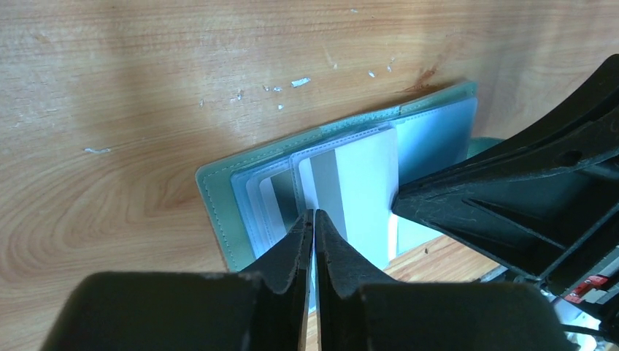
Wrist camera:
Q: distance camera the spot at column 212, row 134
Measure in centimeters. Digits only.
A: 12.3
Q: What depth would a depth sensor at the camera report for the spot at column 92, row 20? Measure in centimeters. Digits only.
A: 9.2
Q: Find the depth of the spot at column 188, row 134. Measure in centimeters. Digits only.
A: 11.8
